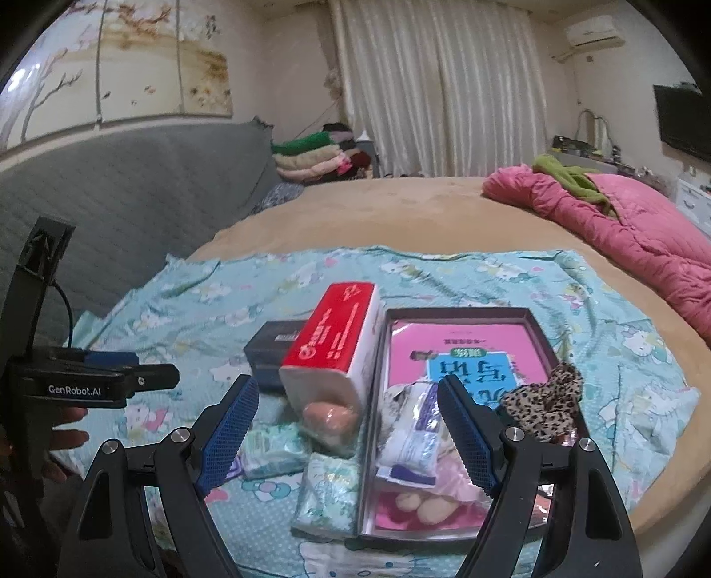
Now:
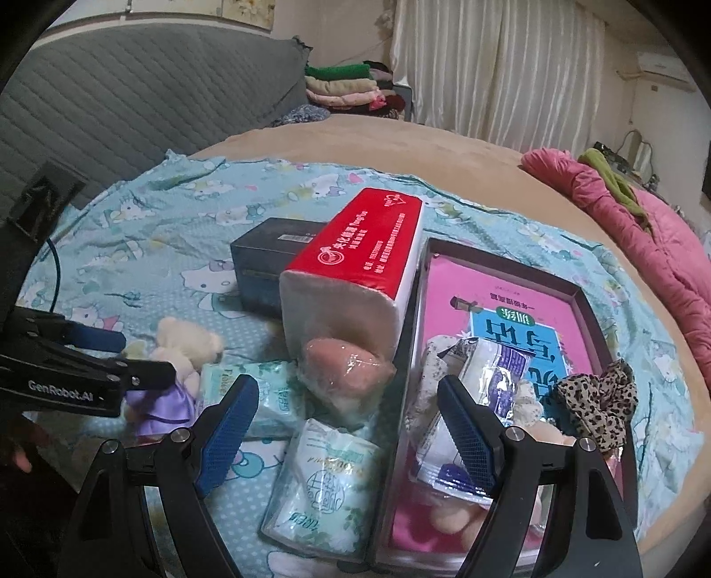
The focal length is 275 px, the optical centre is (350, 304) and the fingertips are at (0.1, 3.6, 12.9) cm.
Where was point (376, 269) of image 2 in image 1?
[334, 356]
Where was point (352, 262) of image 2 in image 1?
[320, 354]
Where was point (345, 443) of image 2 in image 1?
[337, 464]
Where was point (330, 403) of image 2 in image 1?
[323, 442]
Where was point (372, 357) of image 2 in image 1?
[344, 409]
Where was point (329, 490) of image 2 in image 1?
[329, 491]
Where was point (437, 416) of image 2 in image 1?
[388, 438]
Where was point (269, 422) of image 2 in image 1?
[289, 460]
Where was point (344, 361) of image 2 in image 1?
[326, 414]
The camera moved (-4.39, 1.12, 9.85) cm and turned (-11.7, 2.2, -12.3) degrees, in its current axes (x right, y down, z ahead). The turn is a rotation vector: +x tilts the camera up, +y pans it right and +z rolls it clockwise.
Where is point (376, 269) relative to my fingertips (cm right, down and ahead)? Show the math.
Match in image 1: (334, 356)
Lens distortion: small
Without the rotation = (334, 356) rotated by (11.7, -2.2, 12.3) degrees = (319, 294)
Parallax in x = 319 - 376 = -57 px
Pixels from centre = 319 - 350 = -31 px
Depth = (focal length × move right - pixels from centre × move ahead) / parallax = (275 × (-4.39) - (-31) × 9.85) / (-57) = (-1207.25 - (-305.35)) / (-57) = -901.9 / (-57) = 15.8 cm
Right of the camera = (x - centre x) × depth / focal length = (376 - 350) × 15.8 / 275 = 1.5 cm
Down from the camera = (y - centre y) × depth / focal length = (269 - 304) × 15.8 / 275 = -2.0 cm
From the fingertips = (right, down, depth) - fingertips = (1.5, -2.0, 15.8) - (0.1, 3.6, 12.9) = (1.4, -5.6, 2.9) cm
If I closed now, would that point be between the fingertips? no
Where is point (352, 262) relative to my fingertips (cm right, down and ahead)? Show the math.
Match in image 1: (320, 354)
Lens distortion: small
Without the rotation = (320, 354) rotated by (11.7, -2.2, 12.3) degrees = (306, 289)
Parallax in x = 306 - 352 = -46 px
Pixels from centre = 306 - 350 = -44 px
Depth = (focal length × move right - pixels from centre × move ahead) / parallax = (275 × (-4.39) - (-44) × 9.85) / (-46) = (-1207.25 - (-433.4)) / (-46) = -773.85 / (-46) = 16.8 cm
Right of the camera = (x - centre x) × depth / focal length = (352 - 350) × 16.8 / 275 = 0.1 cm
Down from the camera = (y - centre y) × depth / focal length = (262 - 304) × 16.8 / 275 = -2.6 cm
From the fingertips = (right, down, depth) - fingertips = (0.1, -2.6, 16.8) - (0.1, 3.6, 12.9) = (0.0, -6.2, 3.9) cm
If I closed now, would that point be between the fingertips? no
